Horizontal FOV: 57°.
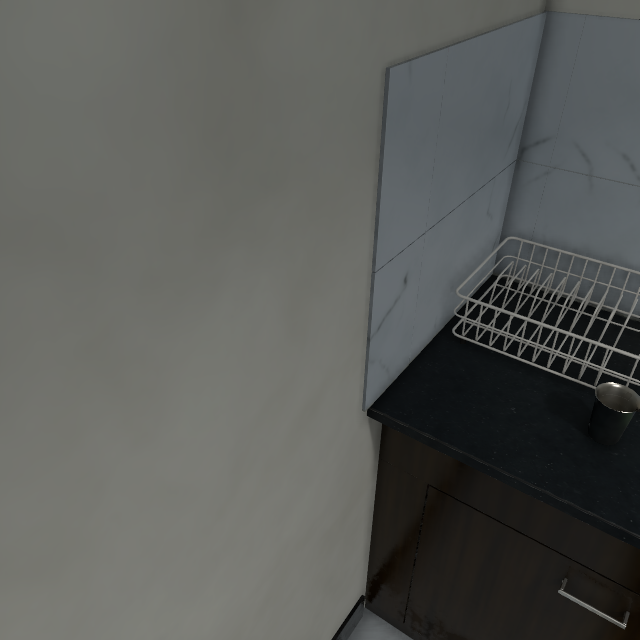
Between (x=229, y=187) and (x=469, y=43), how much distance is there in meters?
0.546

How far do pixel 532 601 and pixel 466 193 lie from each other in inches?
32.80

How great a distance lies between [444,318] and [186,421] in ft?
2.535

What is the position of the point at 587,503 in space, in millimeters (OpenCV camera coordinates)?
(422, 289, 924)

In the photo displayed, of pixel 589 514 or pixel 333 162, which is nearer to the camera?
pixel 333 162

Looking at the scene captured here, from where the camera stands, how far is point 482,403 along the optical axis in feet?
3.635

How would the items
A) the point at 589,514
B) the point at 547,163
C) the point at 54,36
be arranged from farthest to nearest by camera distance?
the point at 547,163
the point at 589,514
the point at 54,36

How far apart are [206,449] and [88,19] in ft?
1.549

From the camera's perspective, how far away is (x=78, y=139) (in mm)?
427

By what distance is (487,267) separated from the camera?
143.6cm

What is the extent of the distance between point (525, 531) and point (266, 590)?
0.496 m

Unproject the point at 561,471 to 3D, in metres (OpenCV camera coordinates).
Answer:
(0.402, 0.252, 0.976)

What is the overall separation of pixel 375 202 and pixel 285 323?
0.762 feet

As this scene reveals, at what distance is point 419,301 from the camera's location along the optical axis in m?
1.120

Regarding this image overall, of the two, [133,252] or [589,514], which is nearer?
[133,252]

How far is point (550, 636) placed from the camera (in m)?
1.213

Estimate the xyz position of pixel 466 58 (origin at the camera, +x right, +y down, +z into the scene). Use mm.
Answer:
(229, -408, 916)

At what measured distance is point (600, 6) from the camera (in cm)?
110.1

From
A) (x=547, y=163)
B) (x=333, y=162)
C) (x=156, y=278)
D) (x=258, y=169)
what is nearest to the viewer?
(x=156, y=278)

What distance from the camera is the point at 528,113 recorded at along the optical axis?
49.77 inches

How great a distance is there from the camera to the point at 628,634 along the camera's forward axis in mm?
1081

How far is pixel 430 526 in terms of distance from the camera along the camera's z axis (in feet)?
4.179
